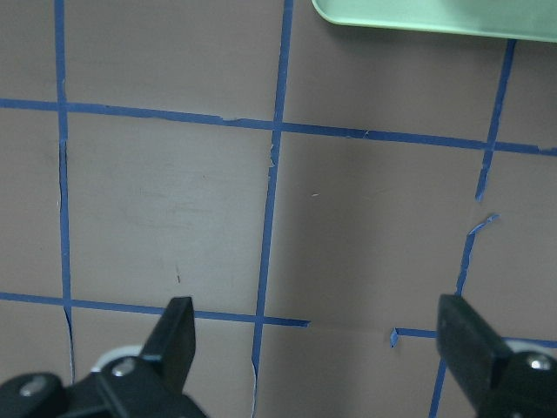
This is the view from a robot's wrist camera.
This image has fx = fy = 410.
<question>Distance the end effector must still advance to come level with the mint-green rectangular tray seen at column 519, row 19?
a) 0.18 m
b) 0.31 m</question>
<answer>b</answer>
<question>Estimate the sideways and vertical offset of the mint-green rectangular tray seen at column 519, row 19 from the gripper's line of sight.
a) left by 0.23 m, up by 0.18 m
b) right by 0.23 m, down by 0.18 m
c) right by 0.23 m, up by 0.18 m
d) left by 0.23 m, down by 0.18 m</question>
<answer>c</answer>
